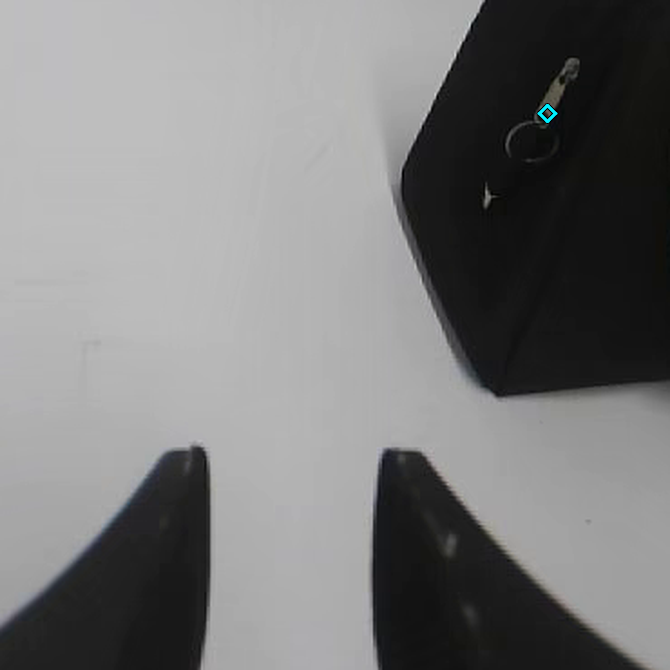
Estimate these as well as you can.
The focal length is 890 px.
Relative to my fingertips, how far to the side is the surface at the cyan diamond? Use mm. right: 105
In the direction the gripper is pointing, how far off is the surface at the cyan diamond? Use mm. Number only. 262
